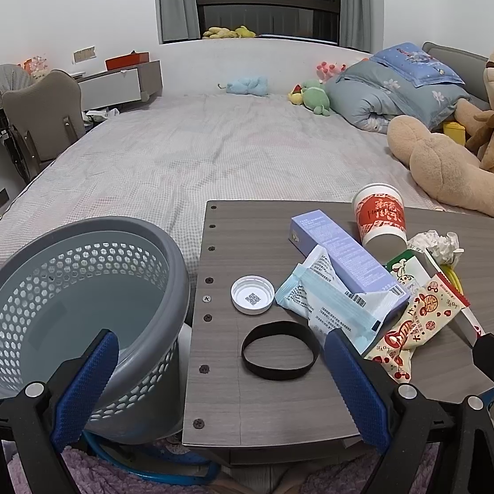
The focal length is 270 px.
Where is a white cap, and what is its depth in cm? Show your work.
Position in the image: (252, 295)
Edges: (230, 295), (274, 295)
Span in pixels = 274 - 230 = 44 px
Actual span ≈ 4.2 cm
Depth = focal length * actual span / span in pixels = 270 * 4.2 / 44 = 25.8 cm
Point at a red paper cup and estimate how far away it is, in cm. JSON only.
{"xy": [380, 220], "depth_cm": 25.6}
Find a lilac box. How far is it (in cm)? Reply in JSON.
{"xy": [340, 251], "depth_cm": 25.4}
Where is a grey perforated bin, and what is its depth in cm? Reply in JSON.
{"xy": [78, 313], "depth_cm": 38.5}
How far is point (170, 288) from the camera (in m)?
0.229
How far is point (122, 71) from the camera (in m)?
1.057
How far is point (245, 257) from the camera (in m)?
0.298
